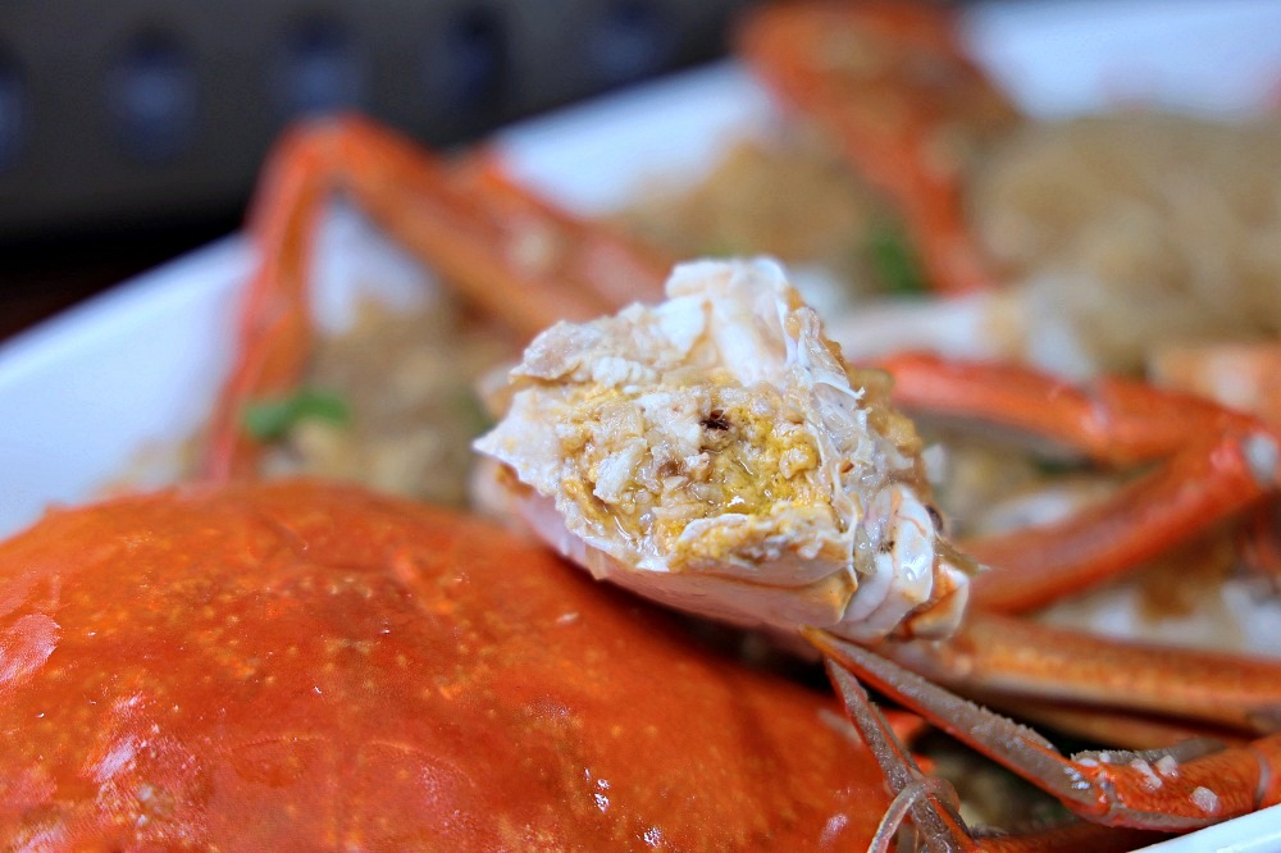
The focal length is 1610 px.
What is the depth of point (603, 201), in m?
0.33
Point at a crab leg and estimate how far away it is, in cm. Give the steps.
Location: (429, 226)
Edge pixels: (249, 287), (664, 260)
Size in the image = √((664 − 249)² + (287 − 260)²) = 416 px
True size ≈ 7.2 cm
Depth = focal length × true size ÷ size in the image = 1610 × 7.2 ÷ 416 = 27.9 cm
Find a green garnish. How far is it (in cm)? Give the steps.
Location: (293, 413)
Edge pixels: (242, 422), (346, 402)
Size in the image = √((346 − 242)² + (422 − 402)²) = 106 px
True size ≈ 1.8 cm
Depth = focal length × true size ÷ size in the image = 1610 × 1.8 ÷ 106 = 27.3 cm
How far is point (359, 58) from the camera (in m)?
0.39
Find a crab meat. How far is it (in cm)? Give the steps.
Location: (730, 464)
Edge pixels: (523, 364), (965, 583)
Size in the image = √((965 − 523)² + (583 − 364)²) = 493 px
True size ≈ 5.0 cm
Depth = focal length × true size ÷ size in the image = 1610 × 5.0 ÷ 493 = 16.3 cm
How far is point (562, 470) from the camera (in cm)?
16.3
